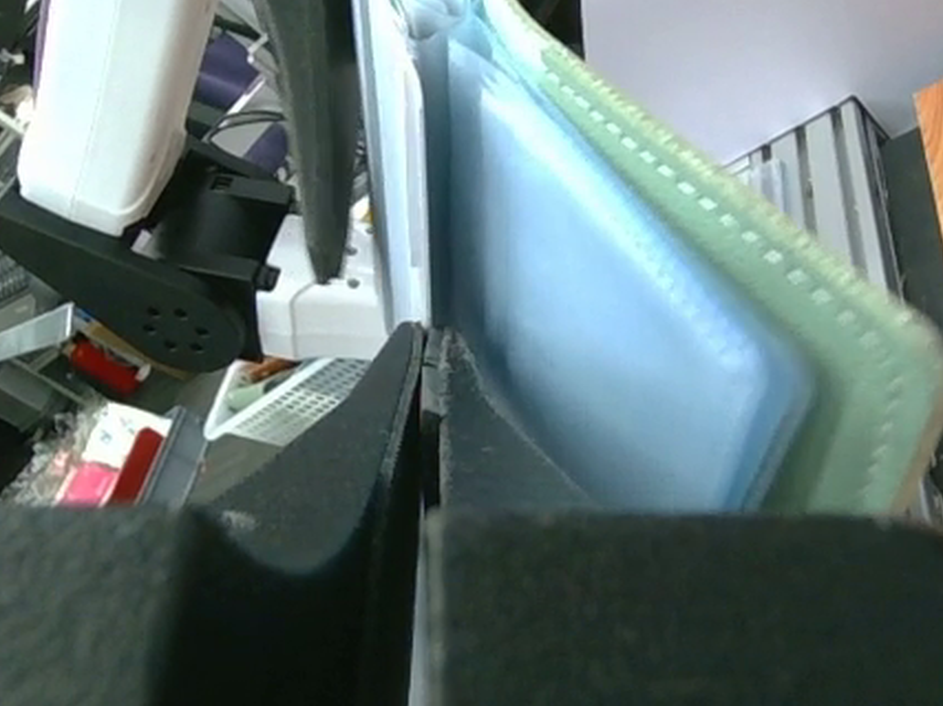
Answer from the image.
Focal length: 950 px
end effector lateral offset to the green cover at x=886, y=334 = right: 1.5 inches
lens-to-green cover at x=886, y=334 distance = 2.9 inches
